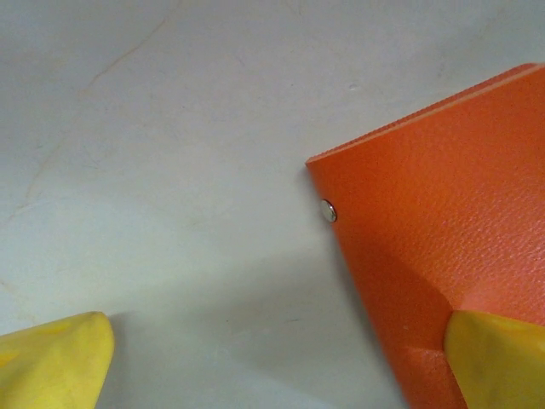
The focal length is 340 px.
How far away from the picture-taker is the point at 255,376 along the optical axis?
4.11 inches

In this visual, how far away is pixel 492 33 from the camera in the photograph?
0.292 ft

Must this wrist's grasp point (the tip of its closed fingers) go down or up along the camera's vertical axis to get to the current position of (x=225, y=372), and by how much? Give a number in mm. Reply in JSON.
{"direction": "down", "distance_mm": 18}

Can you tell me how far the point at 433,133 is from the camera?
0.079 metres

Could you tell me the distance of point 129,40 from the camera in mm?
88

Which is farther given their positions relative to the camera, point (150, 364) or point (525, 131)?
point (150, 364)

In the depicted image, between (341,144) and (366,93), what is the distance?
0.60 inches

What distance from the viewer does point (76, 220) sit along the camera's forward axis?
95 mm

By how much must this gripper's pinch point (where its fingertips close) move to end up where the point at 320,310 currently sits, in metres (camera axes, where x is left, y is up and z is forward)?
(-0.013, 0.003, 0.008)

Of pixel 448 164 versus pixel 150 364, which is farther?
pixel 150 364

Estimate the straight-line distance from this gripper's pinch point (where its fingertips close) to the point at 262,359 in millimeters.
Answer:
17

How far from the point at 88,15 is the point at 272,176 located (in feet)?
0.210

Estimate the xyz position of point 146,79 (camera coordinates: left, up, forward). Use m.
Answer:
(0.034, 0.033, 0.089)

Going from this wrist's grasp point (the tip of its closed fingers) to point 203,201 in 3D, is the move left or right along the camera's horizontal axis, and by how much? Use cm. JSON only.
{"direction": "left", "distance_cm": 2.1}

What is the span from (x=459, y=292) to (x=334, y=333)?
38 millimetres

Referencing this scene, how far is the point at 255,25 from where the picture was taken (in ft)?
0.288

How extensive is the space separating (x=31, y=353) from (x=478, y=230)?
0.105m

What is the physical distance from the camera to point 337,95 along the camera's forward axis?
0.298ft

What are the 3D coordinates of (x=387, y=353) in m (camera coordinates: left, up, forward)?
(-0.033, -0.043, 0.095)

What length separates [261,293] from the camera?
100 mm

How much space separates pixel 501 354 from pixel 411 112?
62 millimetres

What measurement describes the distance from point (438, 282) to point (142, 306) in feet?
0.273

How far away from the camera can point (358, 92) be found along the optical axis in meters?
0.091

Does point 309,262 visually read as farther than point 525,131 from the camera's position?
Yes

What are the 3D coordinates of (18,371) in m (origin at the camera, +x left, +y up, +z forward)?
(0.048, -0.032, 0.063)
